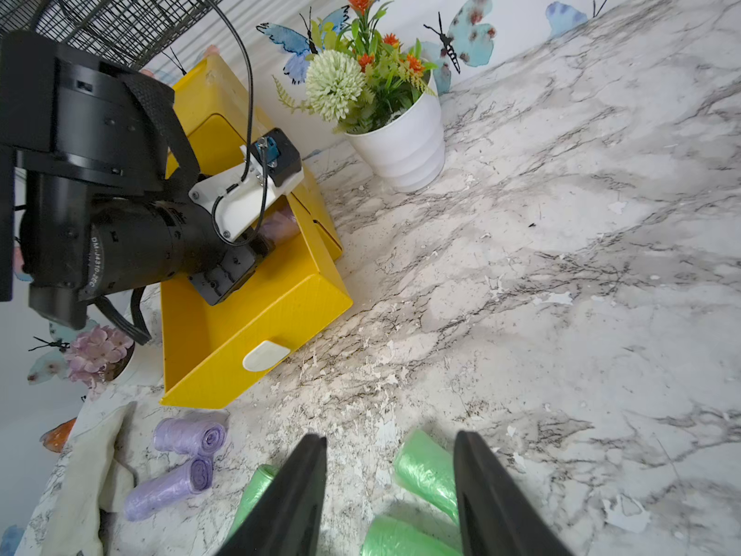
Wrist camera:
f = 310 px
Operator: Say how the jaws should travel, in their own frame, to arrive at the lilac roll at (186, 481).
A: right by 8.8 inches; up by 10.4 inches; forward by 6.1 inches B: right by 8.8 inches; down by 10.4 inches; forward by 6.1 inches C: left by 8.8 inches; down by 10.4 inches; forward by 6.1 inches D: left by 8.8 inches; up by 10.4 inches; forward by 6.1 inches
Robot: C
